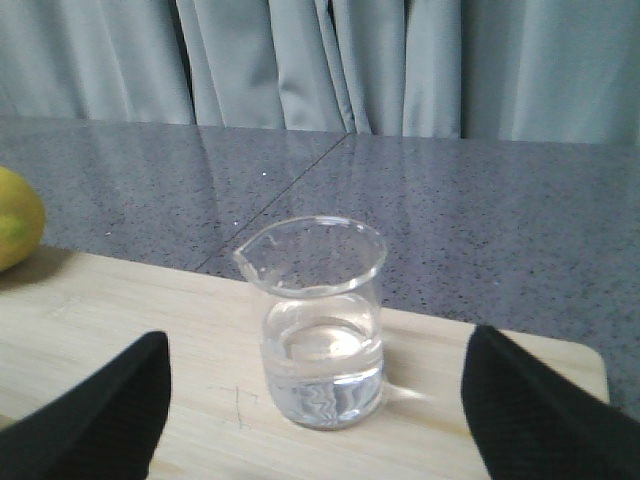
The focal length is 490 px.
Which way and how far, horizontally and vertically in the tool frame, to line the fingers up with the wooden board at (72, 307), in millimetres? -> Left 124 millimetres; down 52 millimetres.
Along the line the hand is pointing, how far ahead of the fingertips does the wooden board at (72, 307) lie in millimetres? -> 120 millimetres.
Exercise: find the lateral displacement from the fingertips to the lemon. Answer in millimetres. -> Left 159 millimetres.
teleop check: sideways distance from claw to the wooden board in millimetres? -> Left 124 millimetres.
